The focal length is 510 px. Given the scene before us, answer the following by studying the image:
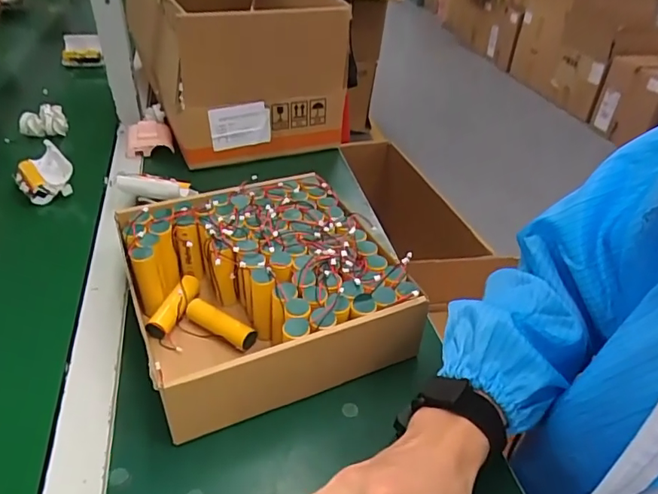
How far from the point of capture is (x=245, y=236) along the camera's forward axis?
1.623 ft

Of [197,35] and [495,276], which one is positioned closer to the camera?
[495,276]

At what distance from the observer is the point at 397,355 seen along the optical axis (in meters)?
0.462

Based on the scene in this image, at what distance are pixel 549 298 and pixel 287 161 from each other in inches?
19.82

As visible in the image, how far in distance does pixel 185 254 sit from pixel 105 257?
0.413 feet

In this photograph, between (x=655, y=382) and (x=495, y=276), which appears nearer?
(x=655, y=382)

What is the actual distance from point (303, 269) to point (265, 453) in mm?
153

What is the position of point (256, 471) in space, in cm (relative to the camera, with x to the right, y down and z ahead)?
(-5.5, 16.9, 38.5)

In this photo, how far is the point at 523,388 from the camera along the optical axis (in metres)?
0.336

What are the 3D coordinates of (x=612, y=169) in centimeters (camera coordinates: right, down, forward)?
(20.0, -5.5, 36.2)

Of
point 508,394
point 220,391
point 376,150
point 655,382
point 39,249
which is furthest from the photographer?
point 376,150

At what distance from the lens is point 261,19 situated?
0.663m

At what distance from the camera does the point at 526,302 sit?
1.227 feet

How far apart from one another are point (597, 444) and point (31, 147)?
33.17 inches

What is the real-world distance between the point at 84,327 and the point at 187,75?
0.485 metres

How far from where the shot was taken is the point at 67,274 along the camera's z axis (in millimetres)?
662

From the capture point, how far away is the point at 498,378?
34.1 cm

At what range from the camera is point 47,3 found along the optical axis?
1.580 meters

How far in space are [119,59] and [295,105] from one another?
26.6 cm

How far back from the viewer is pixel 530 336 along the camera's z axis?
0.353 metres

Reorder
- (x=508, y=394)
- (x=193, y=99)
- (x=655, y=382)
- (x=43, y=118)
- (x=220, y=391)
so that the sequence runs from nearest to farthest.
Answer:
(x=655, y=382) < (x=508, y=394) < (x=220, y=391) < (x=43, y=118) < (x=193, y=99)

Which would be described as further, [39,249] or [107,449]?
[39,249]

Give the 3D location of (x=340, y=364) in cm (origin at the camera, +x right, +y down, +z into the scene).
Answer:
(1.0, 9.8, 42.5)
